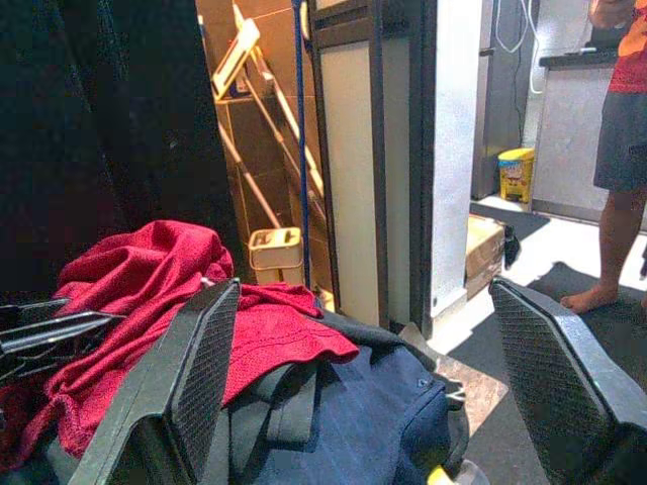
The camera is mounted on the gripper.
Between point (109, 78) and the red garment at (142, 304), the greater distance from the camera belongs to point (109, 78).
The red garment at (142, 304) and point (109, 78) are 24.3 cm apart.
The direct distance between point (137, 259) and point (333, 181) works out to 92.9 cm.
